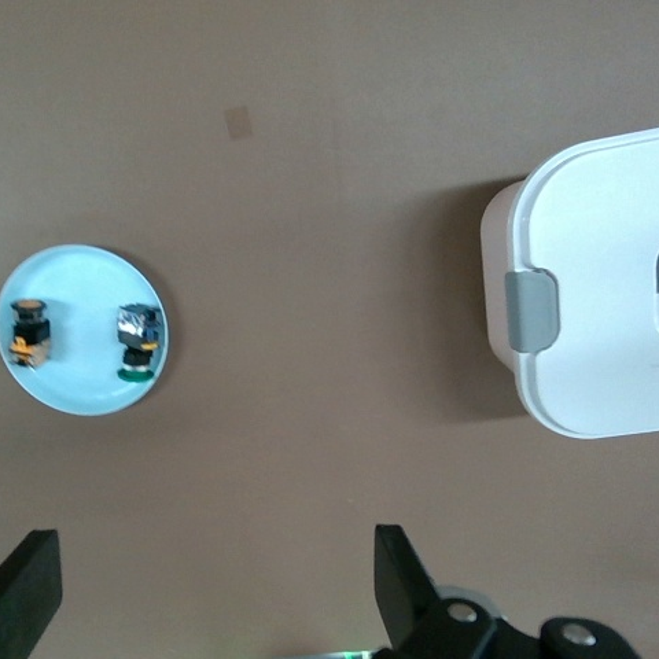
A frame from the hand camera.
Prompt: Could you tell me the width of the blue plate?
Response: 18.9 cm

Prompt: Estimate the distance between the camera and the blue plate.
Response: 57.2 cm

